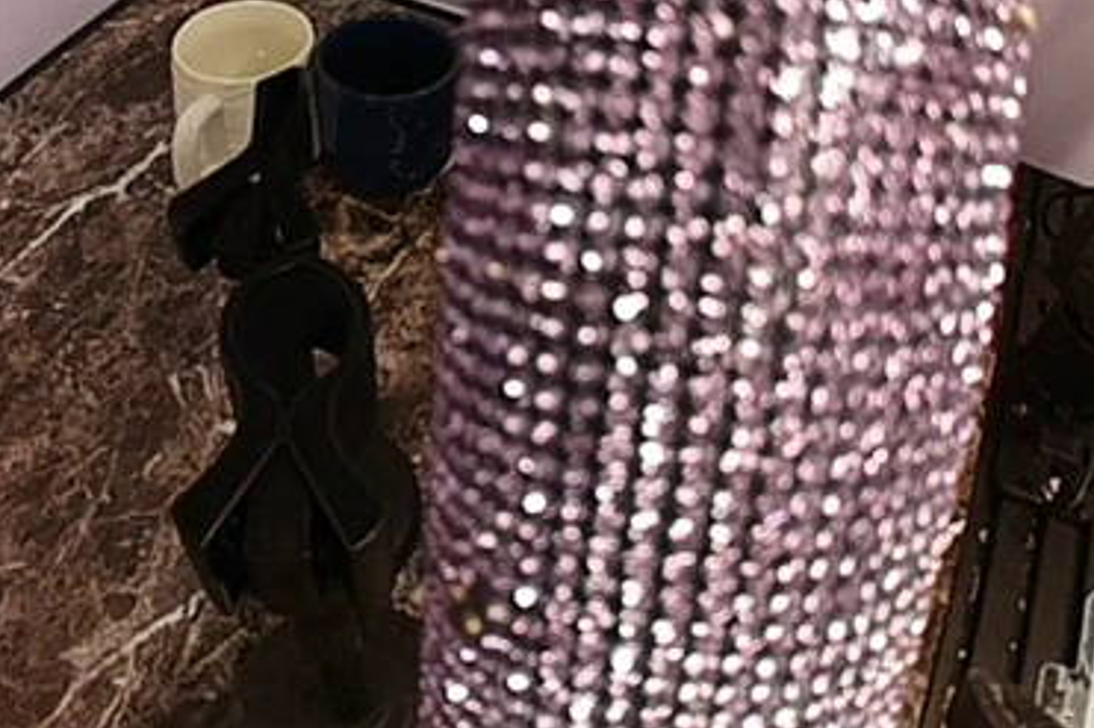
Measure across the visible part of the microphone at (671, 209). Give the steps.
True size ≈ 4.1 cm
Edge pixels: (453, 200), (1007, 223)
Size in pixels = √((1007 - 453)² + (223 - 200)²) = 554 px
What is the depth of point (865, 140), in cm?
6.4
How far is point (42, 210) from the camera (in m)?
0.595
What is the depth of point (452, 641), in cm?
7.4
